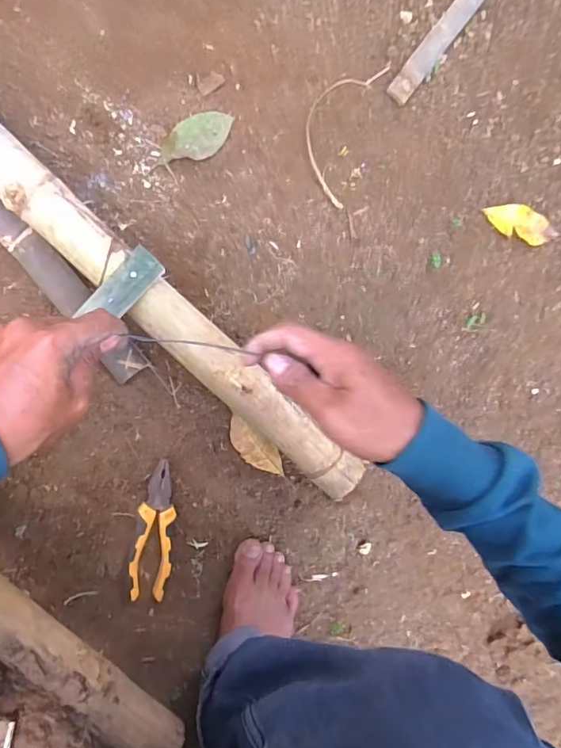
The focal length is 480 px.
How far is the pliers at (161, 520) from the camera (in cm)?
52.7
